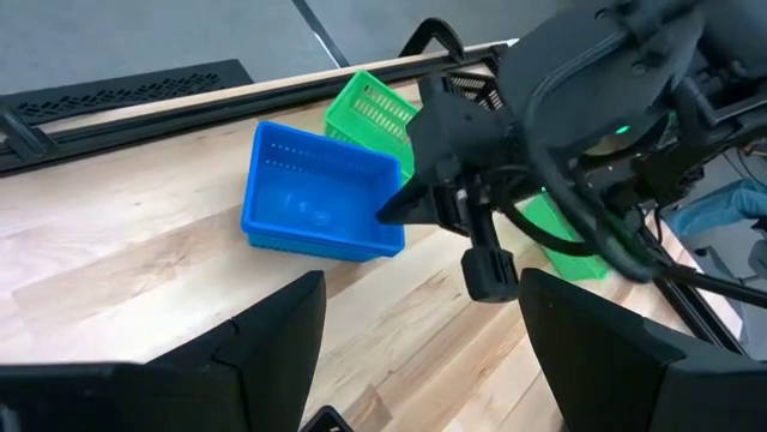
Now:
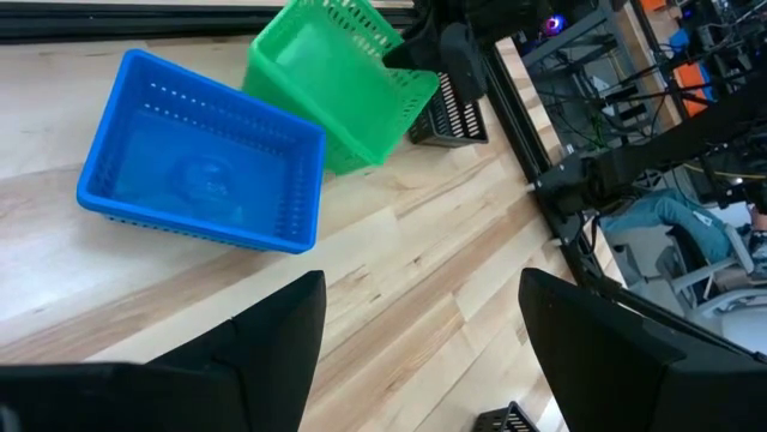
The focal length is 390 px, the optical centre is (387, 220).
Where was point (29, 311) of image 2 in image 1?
[213, 314]
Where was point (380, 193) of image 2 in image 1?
hidden
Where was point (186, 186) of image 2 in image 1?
[301, 217]
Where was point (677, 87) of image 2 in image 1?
hidden
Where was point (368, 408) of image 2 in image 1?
[466, 390]
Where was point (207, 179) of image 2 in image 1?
[315, 210]
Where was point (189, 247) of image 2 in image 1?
[308, 263]
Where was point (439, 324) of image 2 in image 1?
[517, 317]
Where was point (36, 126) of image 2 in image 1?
[201, 187]
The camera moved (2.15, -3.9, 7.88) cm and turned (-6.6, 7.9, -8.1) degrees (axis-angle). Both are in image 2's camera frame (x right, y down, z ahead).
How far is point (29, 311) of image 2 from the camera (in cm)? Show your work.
Same point in image 1: (213, 314)
Lens distortion: small
With the camera's turn undone = (213, 314) rotated by (6.6, -7.9, 8.1) degrees = (139, 242)
Disparity in x = 139 − 29 = 110 px
Pixels from centre = 139 − 387 = -248 px
Depth = (focal length × move right − pixels from centre × move ahead) / disparity = (390 × 2.15 − (-248) × 7.88) / 110 = (838.5 − (-1954.24)) / 110 = 2792.74 / 110 = 25.4 cm
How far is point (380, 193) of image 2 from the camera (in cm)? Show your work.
Same point in image 1: hidden, so can't triangulate
Depth by eye ≈ 46.9 cm
